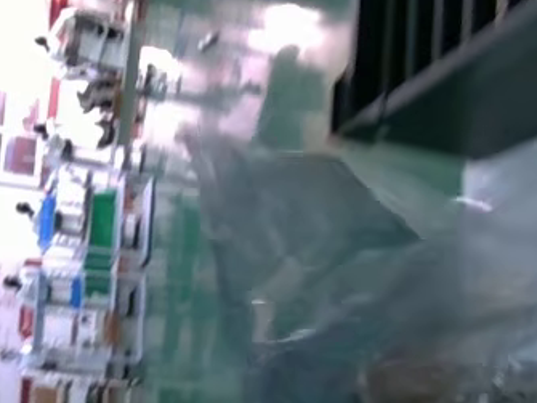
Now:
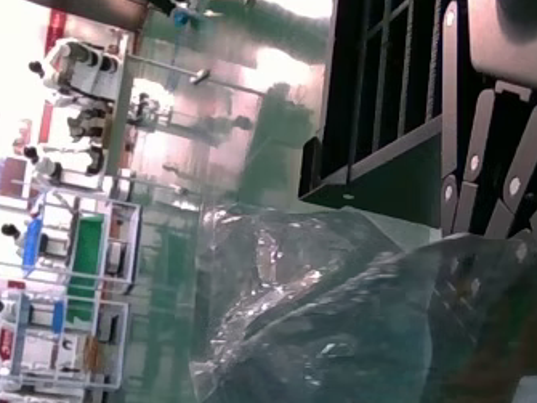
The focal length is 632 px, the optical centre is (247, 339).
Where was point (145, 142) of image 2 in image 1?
[154, 113]
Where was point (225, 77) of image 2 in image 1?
[234, 41]
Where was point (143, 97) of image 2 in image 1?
[150, 68]
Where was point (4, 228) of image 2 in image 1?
[18, 207]
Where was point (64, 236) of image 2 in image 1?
[79, 212]
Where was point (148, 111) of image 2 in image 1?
[156, 82]
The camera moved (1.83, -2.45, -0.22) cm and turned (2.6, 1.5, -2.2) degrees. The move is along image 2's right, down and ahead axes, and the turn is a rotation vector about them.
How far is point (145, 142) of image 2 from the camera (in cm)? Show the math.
Match in image 1: (154, 113)
Lens distortion: small
Corrected for the turn = (154, 113) rotated by (-2.6, -1.5, 2.2) degrees = (147, 140)
Shift in x = 147 - 145 = 2 px, too small to triangulate
Depth by eye ~ 631.8 cm
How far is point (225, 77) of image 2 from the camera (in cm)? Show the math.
Match in image 1: (234, 41)
Lens distortion: small
Corrected for the turn = (234, 41) rotated by (-2.6, -1.5, 2.2) degrees = (229, 75)
Shift in x = 229 - 225 = 4 px, too small to triangulate
Depth by eye ~ 427.2 cm
